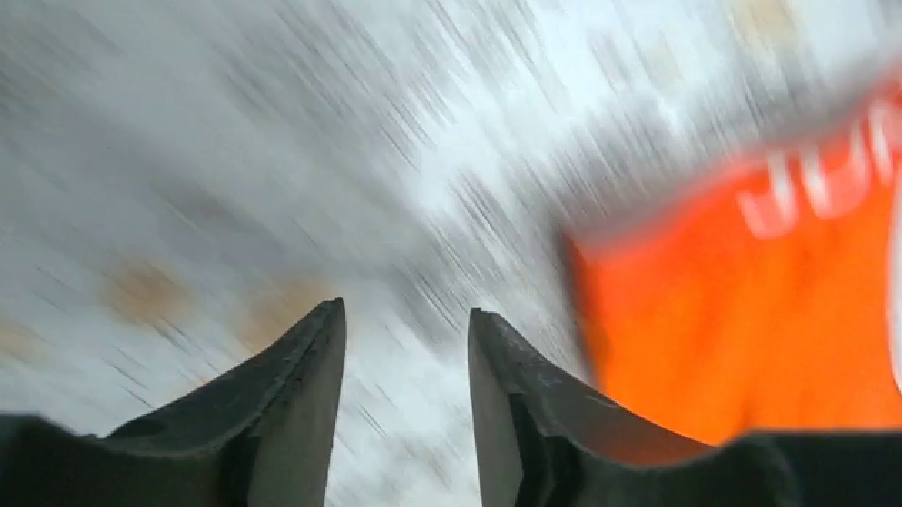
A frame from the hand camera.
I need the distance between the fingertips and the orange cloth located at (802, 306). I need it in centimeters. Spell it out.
Fourteen centimetres.
